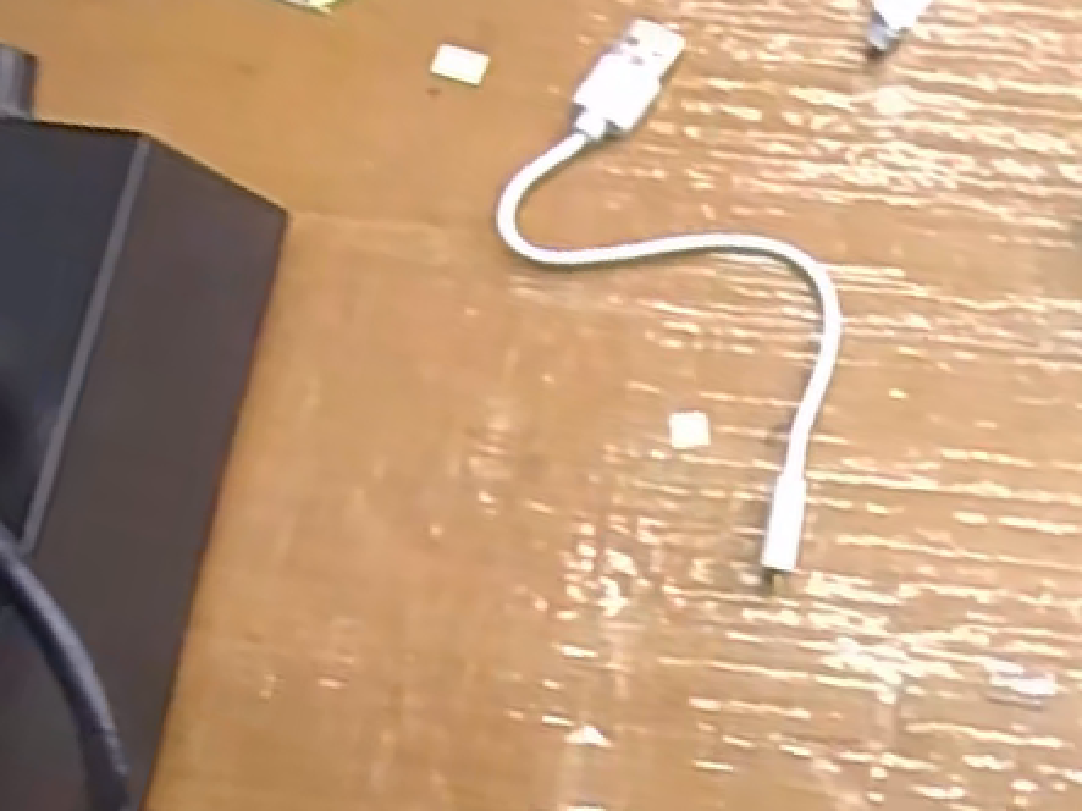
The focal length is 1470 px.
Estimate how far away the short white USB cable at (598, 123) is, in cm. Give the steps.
Edges: (512, 175), (802, 540)
Physical size ≈ 9.3 cm
Size in the image = √((802 - 512)² + (540 - 175)²) = 466 px
Distance = focal length × physical size / size in the image = 1470 × 9.3 / 466 = 29.3 cm
